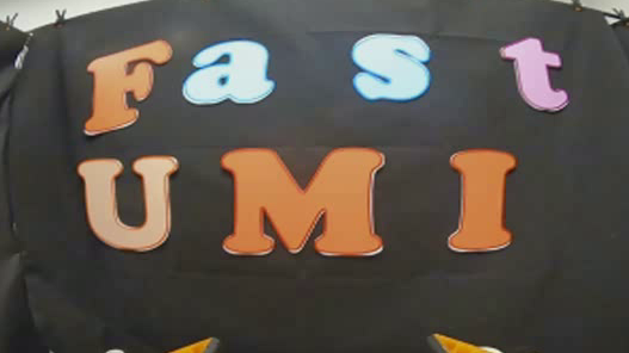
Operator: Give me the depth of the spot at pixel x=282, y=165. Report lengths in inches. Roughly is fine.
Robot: 37 inches
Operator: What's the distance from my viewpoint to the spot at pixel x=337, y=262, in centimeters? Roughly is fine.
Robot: 92 centimeters
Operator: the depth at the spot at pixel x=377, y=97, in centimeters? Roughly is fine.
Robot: 94 centimeters
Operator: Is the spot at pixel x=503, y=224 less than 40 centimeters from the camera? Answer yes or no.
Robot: no
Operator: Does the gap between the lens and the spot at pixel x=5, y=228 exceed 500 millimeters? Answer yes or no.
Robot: yes
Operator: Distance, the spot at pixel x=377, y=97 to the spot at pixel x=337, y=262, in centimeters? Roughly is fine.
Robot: 47 centimeters
